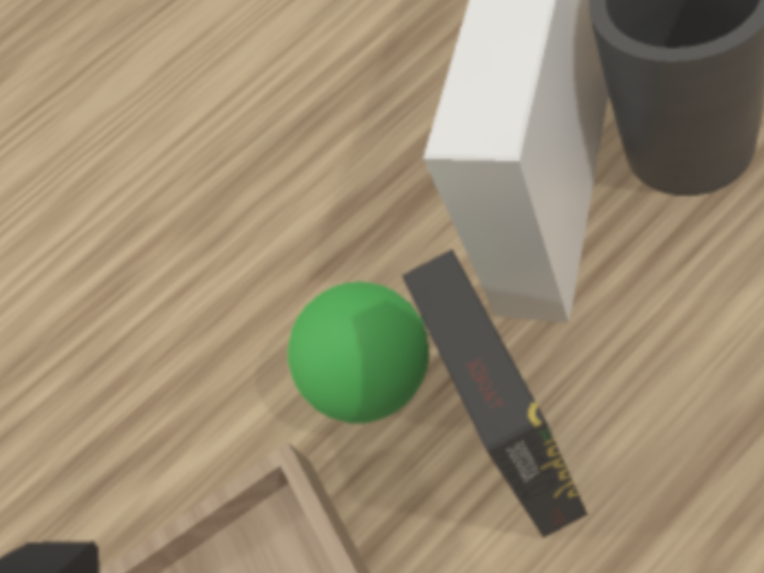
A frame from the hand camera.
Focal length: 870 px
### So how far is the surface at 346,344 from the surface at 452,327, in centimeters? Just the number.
5.0

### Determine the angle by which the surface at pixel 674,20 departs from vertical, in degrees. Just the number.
3

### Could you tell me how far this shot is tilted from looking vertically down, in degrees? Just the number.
35

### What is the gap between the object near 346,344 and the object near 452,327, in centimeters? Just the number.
0.9

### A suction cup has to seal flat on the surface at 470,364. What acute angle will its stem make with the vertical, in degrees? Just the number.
0

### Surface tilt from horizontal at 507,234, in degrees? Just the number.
90

